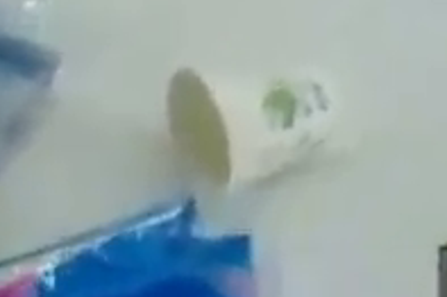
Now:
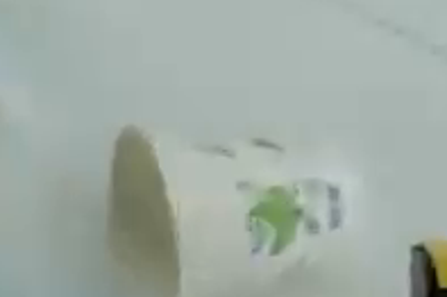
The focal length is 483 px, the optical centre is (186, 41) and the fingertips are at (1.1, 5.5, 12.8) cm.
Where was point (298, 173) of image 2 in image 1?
[294, 78]
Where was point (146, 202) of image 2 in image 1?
[199, 110]
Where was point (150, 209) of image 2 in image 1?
[203, 113]
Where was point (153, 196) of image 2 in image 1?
[204, 104]
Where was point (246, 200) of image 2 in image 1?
[259, 98]
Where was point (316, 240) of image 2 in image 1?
[313, 119]
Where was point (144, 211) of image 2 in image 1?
[199, 117]
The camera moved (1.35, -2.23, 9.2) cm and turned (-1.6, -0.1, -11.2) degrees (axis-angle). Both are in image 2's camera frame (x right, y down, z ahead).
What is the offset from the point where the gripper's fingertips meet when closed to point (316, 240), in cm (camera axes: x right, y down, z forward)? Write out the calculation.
Same point in image 1: (313, 119)
Lens distortion: too large to triangulate
Depth by eye ≈ 14.4 cm
Right of the camera ≈ 4.2 cm
Down from the camera ≈ 6.5 cm
From the fingertips = (right, down, depth) - fingertips = (4.2, 6.5, 14.4) - (1.1, 5.5, 12.8) = (3.1, 1.0, 1.6) cm
If I closed now, would that point be between the fingertips? no
